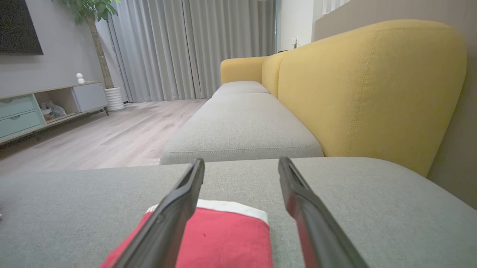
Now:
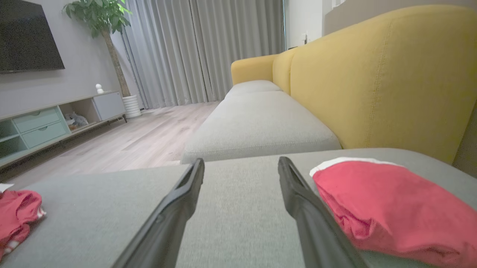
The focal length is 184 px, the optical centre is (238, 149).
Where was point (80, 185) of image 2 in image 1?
[44, 184]
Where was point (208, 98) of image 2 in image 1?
[196, 96]
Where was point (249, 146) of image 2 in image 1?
[232, 148]
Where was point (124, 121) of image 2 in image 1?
[106, 114]
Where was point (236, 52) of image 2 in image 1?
[226, 51]
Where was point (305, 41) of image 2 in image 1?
[295, 46]
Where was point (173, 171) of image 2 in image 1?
[149, 173]
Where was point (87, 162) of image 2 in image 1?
[61, 155]
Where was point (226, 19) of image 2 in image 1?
[217, 17]
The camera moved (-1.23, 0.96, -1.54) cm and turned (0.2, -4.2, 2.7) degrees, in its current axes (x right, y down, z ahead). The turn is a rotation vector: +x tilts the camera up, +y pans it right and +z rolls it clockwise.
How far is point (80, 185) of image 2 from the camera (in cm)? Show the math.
Same point in image 1: (44, 184)
Lens distortion: too large to triangulate
Depth by eye ≈ 42.2 cm
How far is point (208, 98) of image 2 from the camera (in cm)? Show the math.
Same point in image 1: (196, 96)
Lens distortion: small
Without the rotation = (196, 96) rotated by (-0.2, 4.2, -2.7) degrees = (208, 99)
Shift in y = 99 - 98 = 1 px, too small to triangulate
Depth by eye ≈ 358.9 cm
